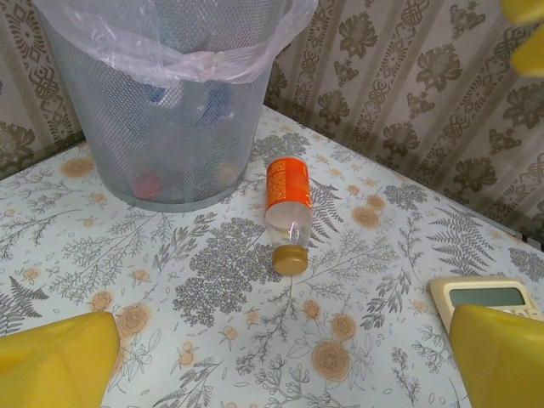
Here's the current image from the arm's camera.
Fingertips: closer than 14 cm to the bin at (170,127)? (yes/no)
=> no
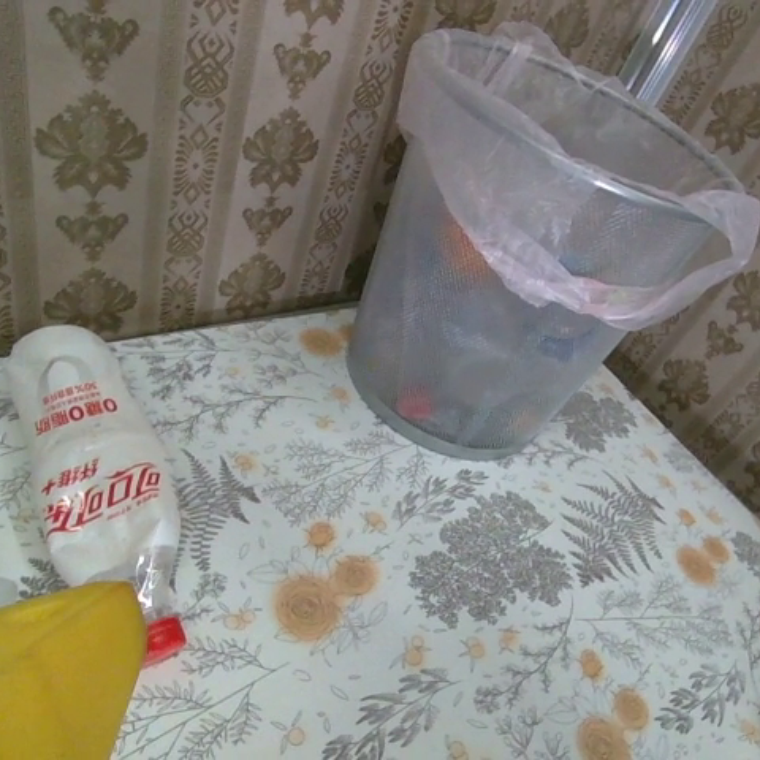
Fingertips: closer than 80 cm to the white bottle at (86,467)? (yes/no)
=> yes
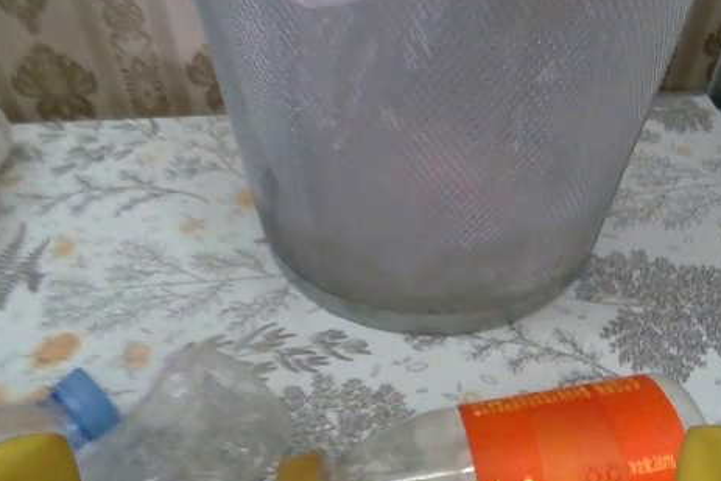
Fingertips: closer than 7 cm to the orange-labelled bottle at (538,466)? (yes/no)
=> no
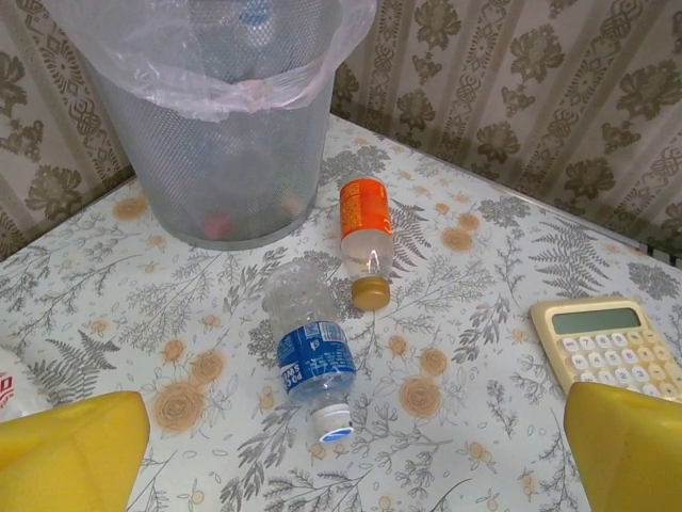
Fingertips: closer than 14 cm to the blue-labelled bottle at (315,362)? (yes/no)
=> no
